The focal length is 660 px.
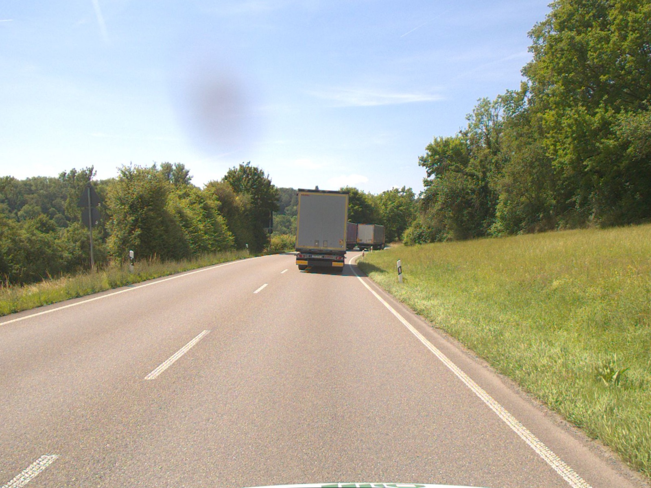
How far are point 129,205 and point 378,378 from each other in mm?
27769

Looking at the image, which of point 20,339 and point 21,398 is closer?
point 21,398

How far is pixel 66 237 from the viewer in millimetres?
76156

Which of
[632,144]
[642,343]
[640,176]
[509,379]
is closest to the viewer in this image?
[509,379]

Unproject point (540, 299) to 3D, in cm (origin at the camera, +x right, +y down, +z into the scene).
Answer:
(494, 121, 1502)

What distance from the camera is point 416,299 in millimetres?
16668

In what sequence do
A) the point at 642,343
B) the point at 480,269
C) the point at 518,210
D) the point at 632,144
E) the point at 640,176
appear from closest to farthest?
the point at 642,343, the point at 480,269, the point at 632,144, the point at 640,176, the point at 518,210

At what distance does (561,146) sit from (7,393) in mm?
42134

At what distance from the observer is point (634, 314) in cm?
1113

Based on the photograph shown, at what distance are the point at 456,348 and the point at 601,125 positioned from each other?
36.5 meters

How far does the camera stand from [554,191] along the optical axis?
59.1 meters

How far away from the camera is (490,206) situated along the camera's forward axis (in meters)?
69.0

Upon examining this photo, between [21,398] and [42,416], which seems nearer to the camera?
[42,416]

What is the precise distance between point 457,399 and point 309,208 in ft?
84.2

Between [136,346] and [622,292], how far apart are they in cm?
901

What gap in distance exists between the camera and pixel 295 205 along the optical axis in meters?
31.8

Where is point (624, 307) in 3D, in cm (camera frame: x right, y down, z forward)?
(527, 107, 1148)

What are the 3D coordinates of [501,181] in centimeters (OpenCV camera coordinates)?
(1592, -541, 5905)

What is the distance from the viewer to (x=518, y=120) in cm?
5725

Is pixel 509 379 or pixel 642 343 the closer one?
pixel 509 379

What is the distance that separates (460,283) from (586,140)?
956 inches

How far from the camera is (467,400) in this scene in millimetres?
6540

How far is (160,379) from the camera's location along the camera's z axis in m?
7.19
